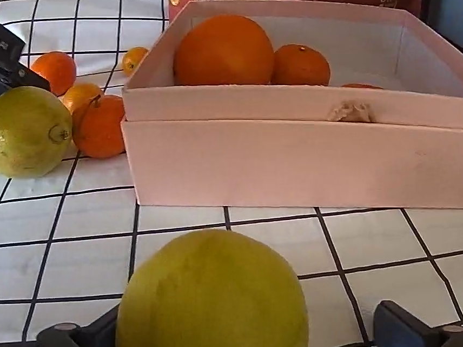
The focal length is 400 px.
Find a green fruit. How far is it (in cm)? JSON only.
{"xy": [212, 325], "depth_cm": 9.4}
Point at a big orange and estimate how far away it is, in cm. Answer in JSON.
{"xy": [224, 51], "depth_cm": 25.0}
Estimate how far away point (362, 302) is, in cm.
16.9
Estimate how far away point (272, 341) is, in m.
0.10
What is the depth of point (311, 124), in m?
0.18
